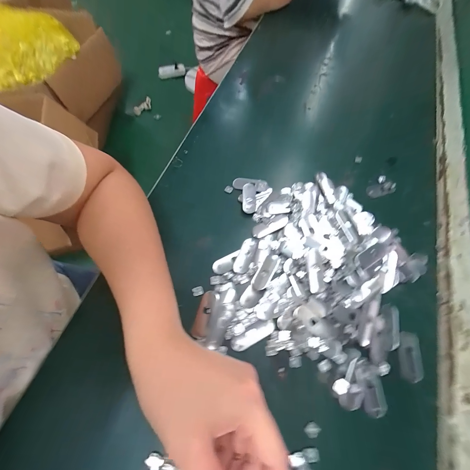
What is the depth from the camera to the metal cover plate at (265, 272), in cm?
28.2
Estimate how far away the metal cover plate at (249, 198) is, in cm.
32.5
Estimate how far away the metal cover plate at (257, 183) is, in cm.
33.4
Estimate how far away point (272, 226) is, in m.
0.31
